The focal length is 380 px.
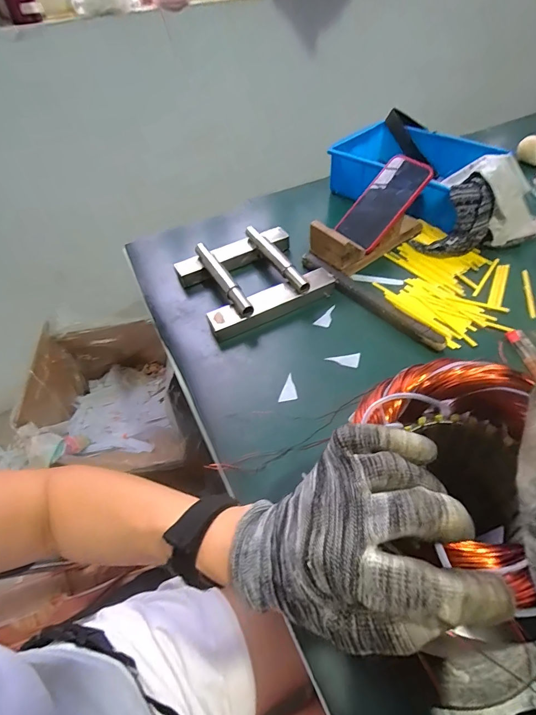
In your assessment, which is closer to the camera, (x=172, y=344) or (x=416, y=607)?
(x=416, y=607)

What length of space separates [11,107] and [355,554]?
1235 mm

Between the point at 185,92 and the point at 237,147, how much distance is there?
1.054 feet

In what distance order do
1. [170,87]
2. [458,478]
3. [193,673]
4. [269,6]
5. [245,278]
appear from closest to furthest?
[458,478], [193,673], [245,278], [269,6], [170,87]

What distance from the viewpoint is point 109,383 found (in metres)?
1.101

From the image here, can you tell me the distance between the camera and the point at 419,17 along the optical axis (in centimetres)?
110.1

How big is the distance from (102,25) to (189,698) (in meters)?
1.135

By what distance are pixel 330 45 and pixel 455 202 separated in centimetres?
84.6

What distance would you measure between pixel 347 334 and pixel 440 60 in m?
1.332

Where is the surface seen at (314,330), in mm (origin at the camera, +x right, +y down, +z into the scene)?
(67, -40, 529)

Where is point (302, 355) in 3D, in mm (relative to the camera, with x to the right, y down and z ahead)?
(47, -4, 499)

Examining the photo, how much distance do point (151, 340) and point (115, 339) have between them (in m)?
0.093

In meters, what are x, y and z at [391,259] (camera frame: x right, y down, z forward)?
(0.208, -0.167, 0.619)

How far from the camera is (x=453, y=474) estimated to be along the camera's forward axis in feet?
0.958

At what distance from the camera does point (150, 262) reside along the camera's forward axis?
0.648m

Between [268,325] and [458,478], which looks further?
[268,325]

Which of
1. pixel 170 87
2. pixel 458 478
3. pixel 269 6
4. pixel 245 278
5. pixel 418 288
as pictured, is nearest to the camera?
pixel 458 478

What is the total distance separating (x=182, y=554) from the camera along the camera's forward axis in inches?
9.66

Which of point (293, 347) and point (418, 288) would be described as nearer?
point (293, 347)

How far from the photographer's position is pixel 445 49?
1.241 meters

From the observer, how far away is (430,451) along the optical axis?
7.49 inches

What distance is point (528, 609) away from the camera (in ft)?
0.538

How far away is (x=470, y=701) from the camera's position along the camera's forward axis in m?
0.274
